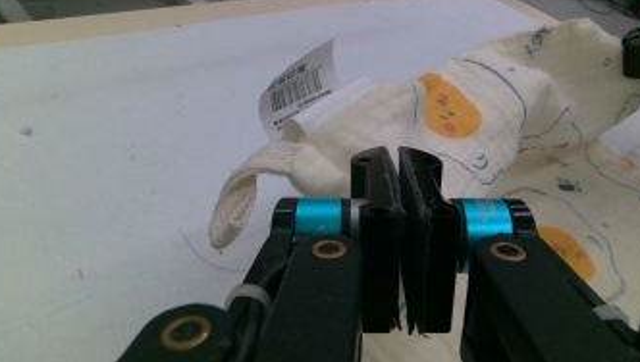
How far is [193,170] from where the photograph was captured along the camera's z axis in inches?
9.19

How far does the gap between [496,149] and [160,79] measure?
222 millimetres

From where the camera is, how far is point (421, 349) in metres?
0.178

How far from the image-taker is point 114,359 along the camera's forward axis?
6.37 inches

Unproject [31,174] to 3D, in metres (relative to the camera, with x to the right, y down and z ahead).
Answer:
(-0.142, -0.004, 0.217)

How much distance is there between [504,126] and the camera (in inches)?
7.03

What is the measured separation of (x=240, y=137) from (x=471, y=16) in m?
0.338

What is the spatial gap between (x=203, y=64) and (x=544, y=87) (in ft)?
0.746

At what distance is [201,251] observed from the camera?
0.652 ft

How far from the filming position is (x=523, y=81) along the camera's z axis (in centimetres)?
19.3

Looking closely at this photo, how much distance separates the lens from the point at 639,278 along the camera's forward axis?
0.222 meters

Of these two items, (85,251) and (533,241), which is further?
(85,251)

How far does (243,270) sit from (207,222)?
0.033 meters

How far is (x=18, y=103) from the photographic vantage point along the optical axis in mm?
252

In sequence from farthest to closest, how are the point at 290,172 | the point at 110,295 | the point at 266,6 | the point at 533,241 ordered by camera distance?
the point at 266,6 → the point at 110,295 → the point at 290,172 → the point at 533,241

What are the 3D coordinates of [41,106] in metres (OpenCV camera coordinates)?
(-0.161, -0.043, 0.253)

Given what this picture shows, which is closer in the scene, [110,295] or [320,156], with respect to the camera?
[320,156]

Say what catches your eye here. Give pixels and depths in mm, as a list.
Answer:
- white barcode label (299, 85): 181 mm
